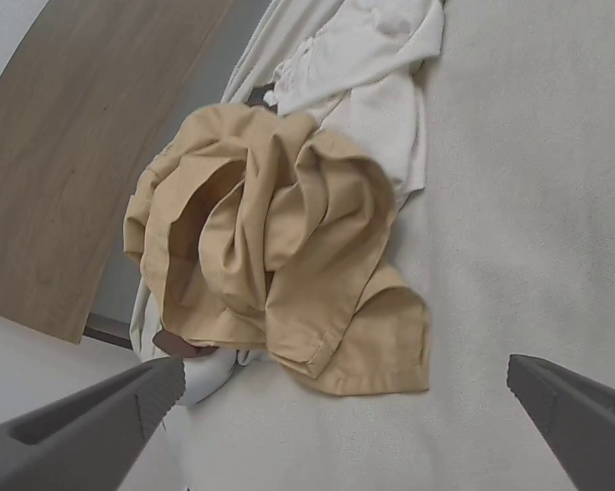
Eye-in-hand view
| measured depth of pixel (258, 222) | 224 mm |
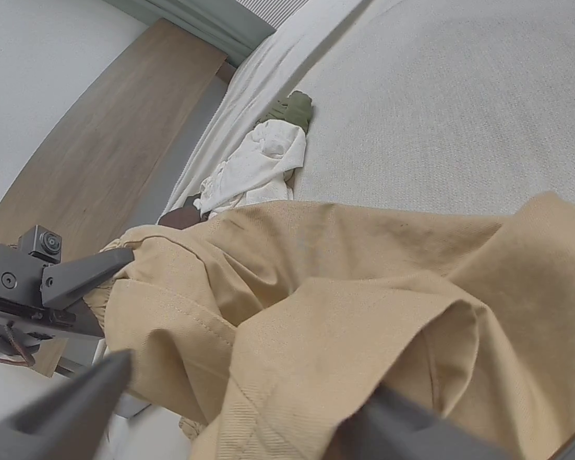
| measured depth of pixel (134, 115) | 826 mm |
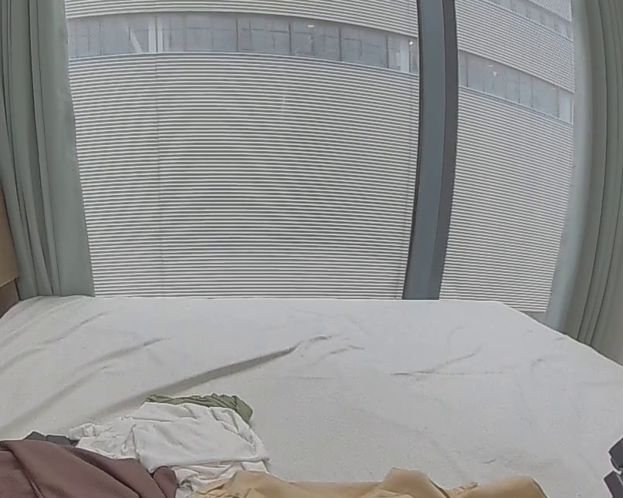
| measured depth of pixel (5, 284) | 1083 mm |
